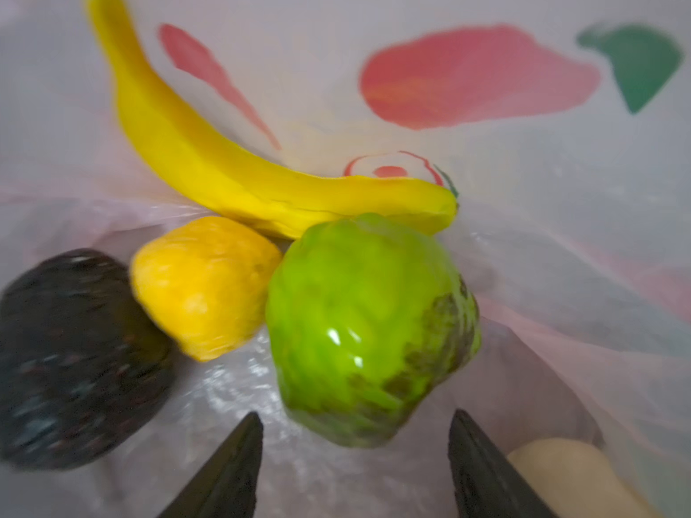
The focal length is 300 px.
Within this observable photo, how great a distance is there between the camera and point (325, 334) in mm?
85

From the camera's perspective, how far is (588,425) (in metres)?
0.148

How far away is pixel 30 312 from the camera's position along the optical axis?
4.14 inches

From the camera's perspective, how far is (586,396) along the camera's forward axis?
15.1cm

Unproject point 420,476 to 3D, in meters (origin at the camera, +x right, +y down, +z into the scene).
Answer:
(0.036, 0.098, 0.143)

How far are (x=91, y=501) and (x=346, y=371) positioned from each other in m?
0.147

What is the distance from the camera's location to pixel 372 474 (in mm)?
143

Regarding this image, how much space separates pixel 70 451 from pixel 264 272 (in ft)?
0.276

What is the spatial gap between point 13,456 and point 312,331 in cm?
10.4

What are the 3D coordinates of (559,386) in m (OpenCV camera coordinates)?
(0.112, 0.062, 0.152)

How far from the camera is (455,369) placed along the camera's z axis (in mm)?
96

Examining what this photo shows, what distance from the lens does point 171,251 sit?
11.5 cm

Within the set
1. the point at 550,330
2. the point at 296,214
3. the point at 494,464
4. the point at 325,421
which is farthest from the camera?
the point at 550,330

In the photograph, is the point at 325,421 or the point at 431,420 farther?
the point at 431,420

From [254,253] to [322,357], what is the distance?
0.057 metres

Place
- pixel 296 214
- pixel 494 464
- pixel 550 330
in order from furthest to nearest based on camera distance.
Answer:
1. pixel 550 330
2. pixel 296 214
3. pixel 494 464

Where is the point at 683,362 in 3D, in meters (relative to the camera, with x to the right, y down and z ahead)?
(0.185, 0.053, 0.156)

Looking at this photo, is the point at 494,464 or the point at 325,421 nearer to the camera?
the point at 494,464

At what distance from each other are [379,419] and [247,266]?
72mm

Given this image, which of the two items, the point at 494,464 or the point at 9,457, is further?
the point at 9,457

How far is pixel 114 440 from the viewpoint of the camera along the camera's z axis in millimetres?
115

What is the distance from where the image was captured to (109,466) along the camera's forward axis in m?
0.142

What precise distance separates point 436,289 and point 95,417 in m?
0.121
